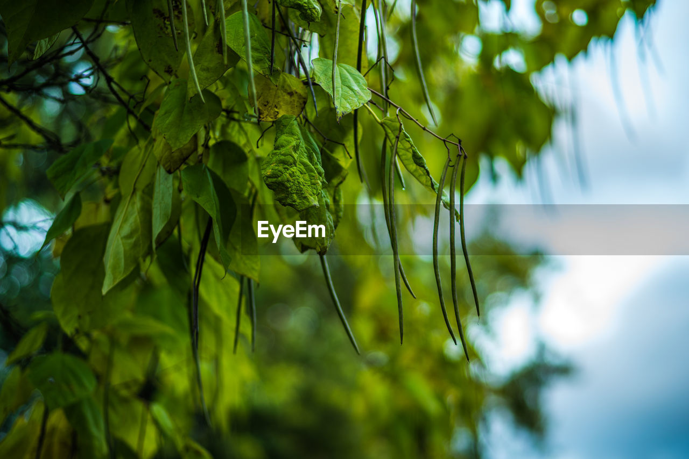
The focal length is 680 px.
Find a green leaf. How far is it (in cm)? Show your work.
Location: (85, 282)
Endpoints: (85, 331), (86, 226)
Span in pixels = sqrt((86 - 85)**2 + (331 - 226)**2) = 105 px
Real span ~ 17.3 cm
Depth = focal length * real span / span in pixels = 680 * 17.3 / 105 = 112.0 cm
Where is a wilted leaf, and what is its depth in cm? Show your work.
Location: (128, 237)
Endpoints: (105, 294), (143, 191)
Span in pixels = sqrt((143 - 105)**2 + (294 - 191)**2) = 110 px
Real span ~ 15.7 cm
Depth = focal length * real span / span in pixels = 680 * 15.7 / 110 = 97.1 cm
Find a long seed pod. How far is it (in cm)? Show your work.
Location: (394, 228)
Endpoints: (398, 118), (400, 343)
Span in pixels = sqrt((400 - 398)**2 + (343 - 118)**2) = 225 px
Real span ~ 27.9 cm
Depth = focal length * real span / span in pixels = 680 * 27.9 / 225 = 84.3 cm
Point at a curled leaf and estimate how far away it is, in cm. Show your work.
Location: (293, 166)
Endpoints: (284, 115), (302, 210)
Span in pixels = sqrt((302 - 284)**2 + (210 - 115)**2) = 97 px
Real span ~ 11.2 cm
Depth = focal length * real span / span in pixels = 680 * 11.2 / 97 = 78.5 cm
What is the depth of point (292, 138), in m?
0.80
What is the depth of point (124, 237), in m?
0.97
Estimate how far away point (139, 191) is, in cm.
102.1
